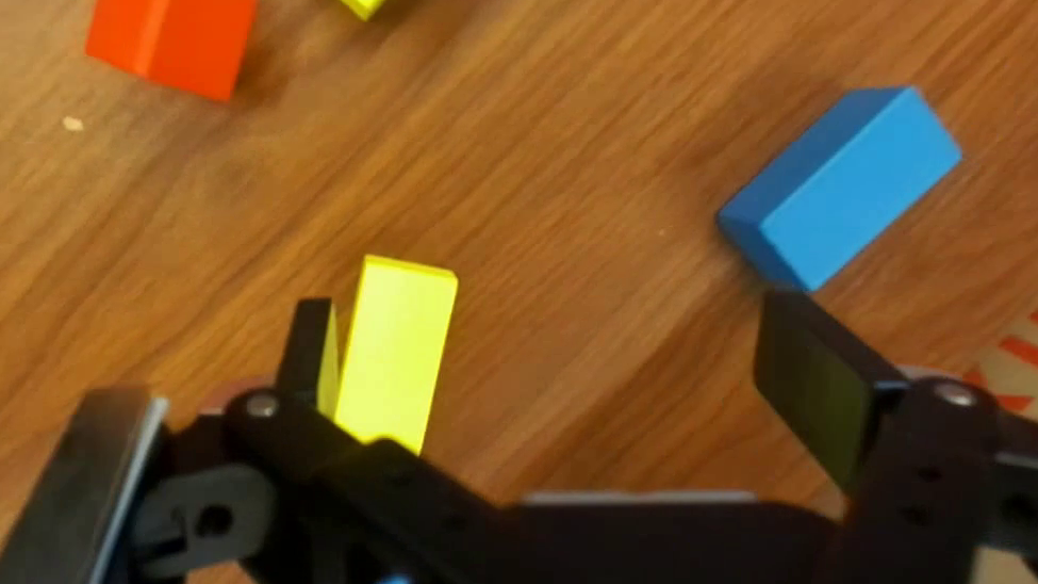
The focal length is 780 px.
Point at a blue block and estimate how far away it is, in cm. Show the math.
Location: (873, 153)
Endpoints: (799, 138), (882, 231)
Apparent size = √((882 - 799)² + (231 - 138)²) = 125 px
Actual size ≈ 3.7 cm
Depth = focal length × actual size / apparent size = 780 × 3.7 / 125 = 23.1 cm
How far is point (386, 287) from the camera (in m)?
0.229
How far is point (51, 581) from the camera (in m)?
0.081
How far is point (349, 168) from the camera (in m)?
0.241
